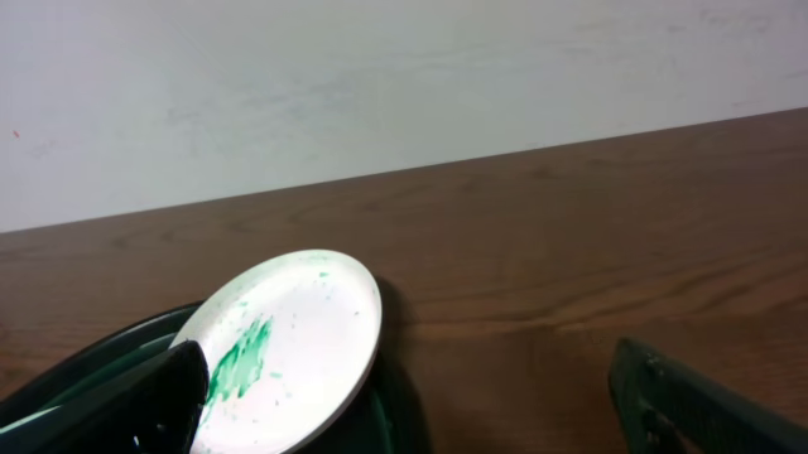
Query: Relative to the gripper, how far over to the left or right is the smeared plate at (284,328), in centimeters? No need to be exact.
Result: Left: 9 cm
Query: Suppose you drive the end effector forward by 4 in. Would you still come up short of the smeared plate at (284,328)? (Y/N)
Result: Y
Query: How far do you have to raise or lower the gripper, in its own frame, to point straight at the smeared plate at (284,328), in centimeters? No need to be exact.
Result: Down: 14 cm
